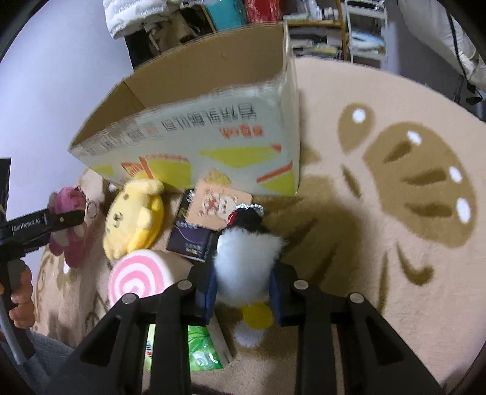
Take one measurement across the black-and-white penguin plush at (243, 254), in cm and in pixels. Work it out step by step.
Actual size ≈ 3.3 cm
Endpoints: (217, 247), (274, 264)
Size in pixels = √((274 − 217)² + (264 − 247)²) = 59 px
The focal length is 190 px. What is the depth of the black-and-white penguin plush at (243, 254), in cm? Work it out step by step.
Depth = focal length × actual size ÷ size in pixels = 190 × 3.3 ÷ 59 = 10.6 cm
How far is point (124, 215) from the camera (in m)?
0.158
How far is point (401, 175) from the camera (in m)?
0.131
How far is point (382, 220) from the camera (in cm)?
12.3
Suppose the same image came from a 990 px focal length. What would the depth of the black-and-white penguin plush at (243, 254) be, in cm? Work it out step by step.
Depth = focal length × actual size ÷ size in pixels = 990 × 3.3 ÷ 59 = 55.4 cm
